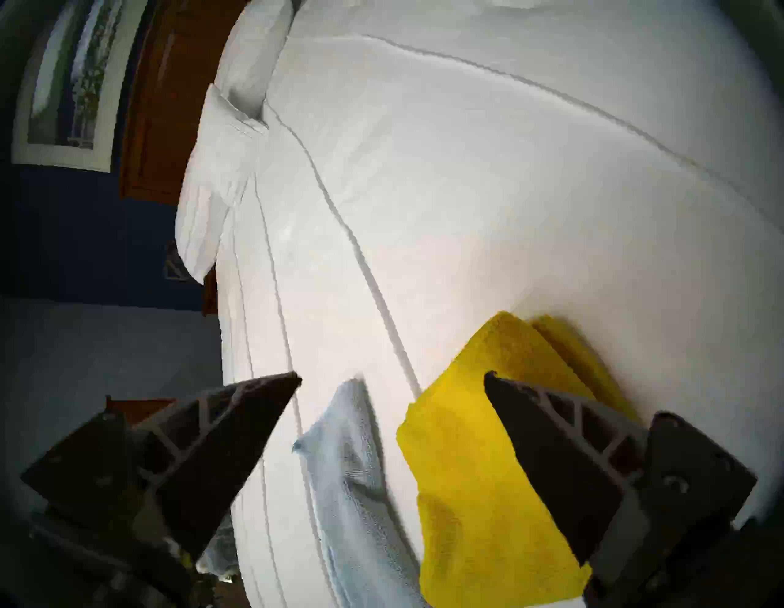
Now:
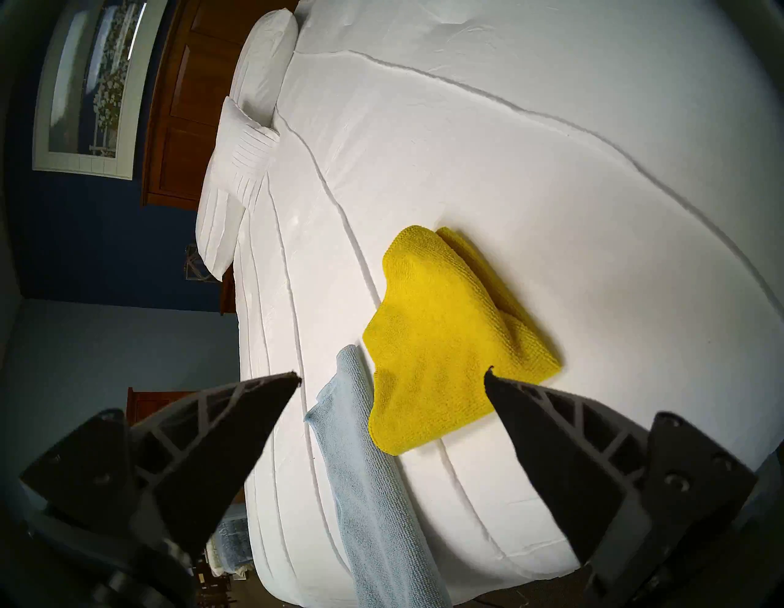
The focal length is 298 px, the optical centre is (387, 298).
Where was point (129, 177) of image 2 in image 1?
[106, 169]
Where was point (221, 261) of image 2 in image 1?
[203, 264]
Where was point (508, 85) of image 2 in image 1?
[639, 107]
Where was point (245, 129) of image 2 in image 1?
[229, 120]
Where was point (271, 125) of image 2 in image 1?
[260, 117]
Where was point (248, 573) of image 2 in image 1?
[234, 577]
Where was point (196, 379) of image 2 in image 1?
[177, 384]
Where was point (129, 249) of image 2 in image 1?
[106, 245]
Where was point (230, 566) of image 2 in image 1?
[215, 568]
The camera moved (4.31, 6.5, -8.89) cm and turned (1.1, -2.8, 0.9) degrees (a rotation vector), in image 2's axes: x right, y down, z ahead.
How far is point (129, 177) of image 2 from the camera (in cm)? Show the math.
Match in image 1: (106, 169)
Lens distortion: too large to triangulate
Depth ≈ 159.2 cm
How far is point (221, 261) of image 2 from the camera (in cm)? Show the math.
Match in image 1: (203, 264)
Lens distortion: too large to triangulate
Depth ≈ 147.2 cm
